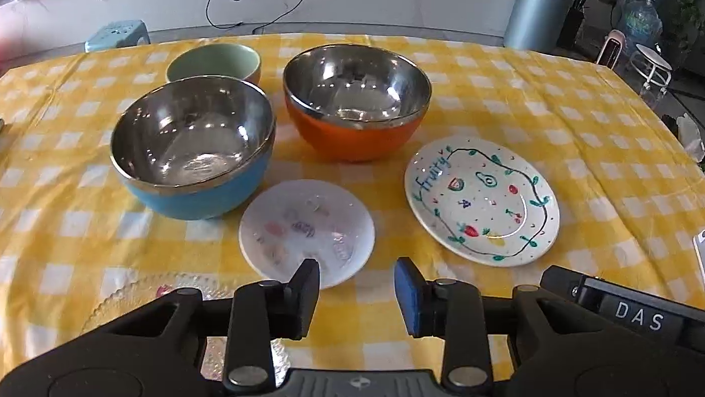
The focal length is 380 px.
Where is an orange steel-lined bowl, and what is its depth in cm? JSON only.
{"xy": [358, 102], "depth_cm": 32.9}
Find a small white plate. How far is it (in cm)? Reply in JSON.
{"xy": [307, 230], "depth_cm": 26.8}
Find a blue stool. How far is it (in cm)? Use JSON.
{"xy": [117, 36], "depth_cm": 98.1}
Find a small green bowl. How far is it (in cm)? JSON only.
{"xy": [215, 62], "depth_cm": 35.7}
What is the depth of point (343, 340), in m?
0.217
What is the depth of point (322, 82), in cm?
32.4
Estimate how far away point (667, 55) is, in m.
1.537
